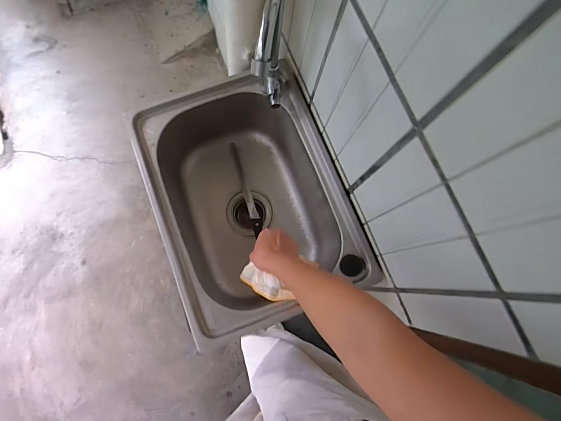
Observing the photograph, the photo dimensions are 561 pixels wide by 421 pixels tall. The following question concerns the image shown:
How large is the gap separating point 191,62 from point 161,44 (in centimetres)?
16.5

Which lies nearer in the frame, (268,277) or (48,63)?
(268,277)

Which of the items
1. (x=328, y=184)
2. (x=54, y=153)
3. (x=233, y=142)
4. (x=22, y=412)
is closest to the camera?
(x=328, y=184)

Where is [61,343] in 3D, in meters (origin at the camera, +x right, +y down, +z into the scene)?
(-0.843, 0.515, 1.255)

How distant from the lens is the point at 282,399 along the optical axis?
601 mm

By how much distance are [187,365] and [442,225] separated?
44.75 inches

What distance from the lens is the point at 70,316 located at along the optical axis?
1.276m

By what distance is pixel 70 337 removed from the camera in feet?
4.143

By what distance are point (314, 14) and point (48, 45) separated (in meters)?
1.637

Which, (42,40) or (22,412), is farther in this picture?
(42,40)

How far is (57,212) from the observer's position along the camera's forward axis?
1.366 meters

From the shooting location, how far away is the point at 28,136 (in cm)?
142.5

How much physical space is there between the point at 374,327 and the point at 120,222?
50.64 inches

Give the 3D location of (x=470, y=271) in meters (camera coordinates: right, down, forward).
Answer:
(0.232, 0.075, 0.432)

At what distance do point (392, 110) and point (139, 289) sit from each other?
121.4 cm

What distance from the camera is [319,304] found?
1.312 feet

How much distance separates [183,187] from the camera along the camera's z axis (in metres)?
0.789

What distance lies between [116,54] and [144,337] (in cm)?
131.2

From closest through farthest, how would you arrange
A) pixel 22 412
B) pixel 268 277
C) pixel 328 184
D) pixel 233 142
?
pixel 268 277, pixel 328 184, pixel 233 142, pixel 22 412

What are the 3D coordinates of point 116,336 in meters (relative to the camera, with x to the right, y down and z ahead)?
(-0.641, 0.491, 1.281)

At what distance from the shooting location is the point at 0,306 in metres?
1.269

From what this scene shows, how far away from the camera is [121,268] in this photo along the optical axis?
132.5cm

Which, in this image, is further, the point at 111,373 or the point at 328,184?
the point at 111,373
